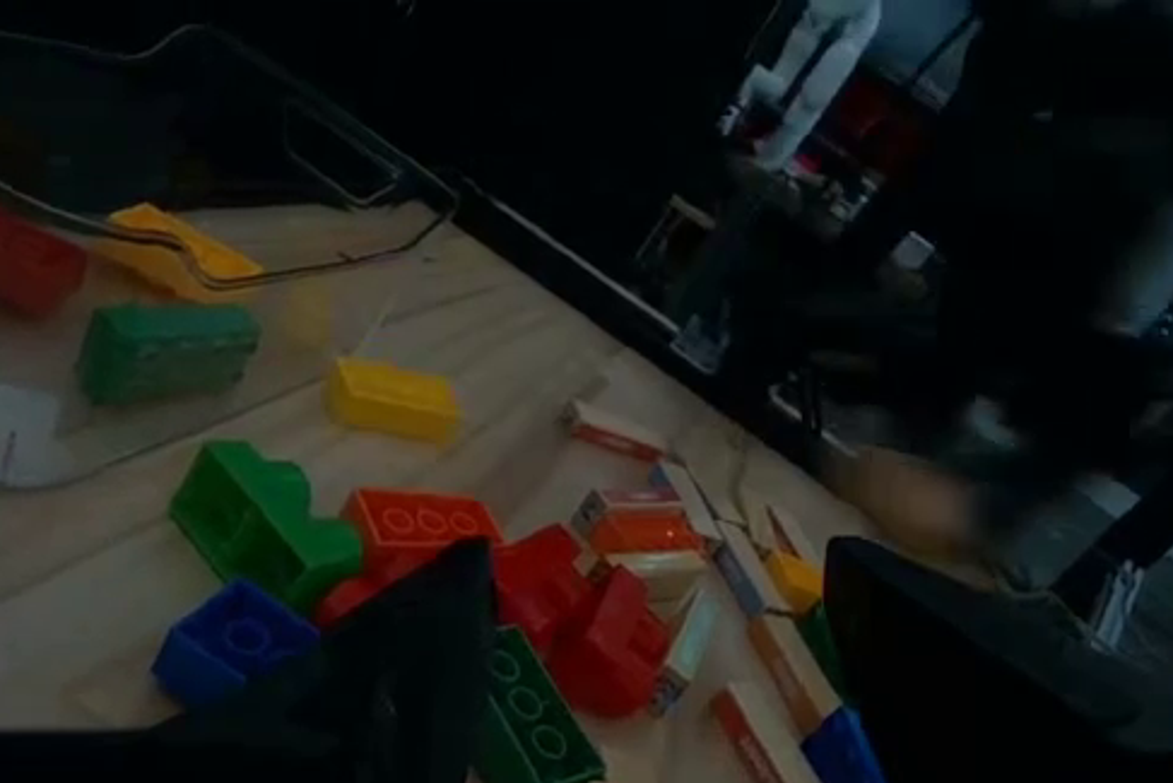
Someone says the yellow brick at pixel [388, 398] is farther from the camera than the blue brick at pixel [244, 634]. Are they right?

yes

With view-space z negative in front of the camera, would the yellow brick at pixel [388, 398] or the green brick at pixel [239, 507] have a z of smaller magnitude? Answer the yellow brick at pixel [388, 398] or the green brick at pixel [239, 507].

the green brick

